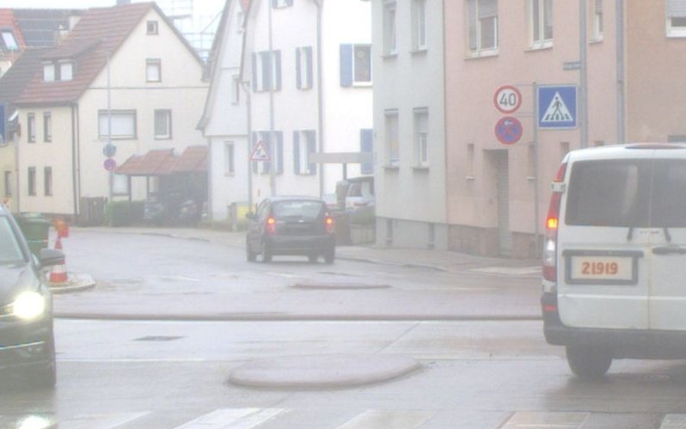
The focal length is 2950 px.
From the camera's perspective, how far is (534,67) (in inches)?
2432

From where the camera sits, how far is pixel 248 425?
18.8 metres

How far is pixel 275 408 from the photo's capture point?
66.5ft

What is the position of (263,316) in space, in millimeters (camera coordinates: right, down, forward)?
(-809, 1030, 29987)

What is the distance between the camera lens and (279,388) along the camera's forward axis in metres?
21.8

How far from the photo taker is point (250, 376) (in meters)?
23.2

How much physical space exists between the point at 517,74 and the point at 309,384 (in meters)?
41.7

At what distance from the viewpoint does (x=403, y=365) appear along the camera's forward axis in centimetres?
2326

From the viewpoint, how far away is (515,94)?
5825cm

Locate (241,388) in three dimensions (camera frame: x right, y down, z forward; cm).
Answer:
(-75, 129, 2202)

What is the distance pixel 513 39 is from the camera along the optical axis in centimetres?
6478

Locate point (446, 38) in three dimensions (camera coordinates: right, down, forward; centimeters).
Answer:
(250, -421, 7100)

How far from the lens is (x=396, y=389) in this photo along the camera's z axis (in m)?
22.0
